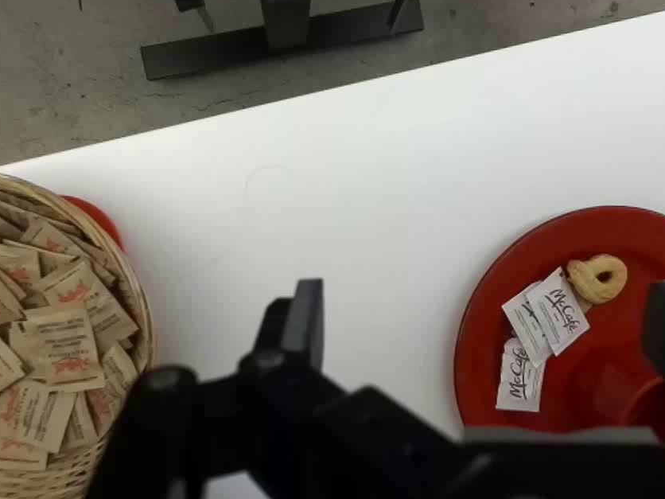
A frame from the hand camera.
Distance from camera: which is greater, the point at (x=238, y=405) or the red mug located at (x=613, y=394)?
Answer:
The red mug located at (x=613, y=394), I'd say.
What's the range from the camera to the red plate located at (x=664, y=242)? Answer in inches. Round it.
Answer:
Roughly 19 in.
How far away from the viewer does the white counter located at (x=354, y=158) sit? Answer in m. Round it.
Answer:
The white counter located at (x=354, y=158) sits about 0.46 m away.
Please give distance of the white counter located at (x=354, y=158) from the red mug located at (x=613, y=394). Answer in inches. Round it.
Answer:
My estimate is 11 in.
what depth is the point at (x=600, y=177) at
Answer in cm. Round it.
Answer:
That's 47 cm.
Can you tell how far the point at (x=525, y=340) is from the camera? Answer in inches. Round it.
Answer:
18 in from the camera.
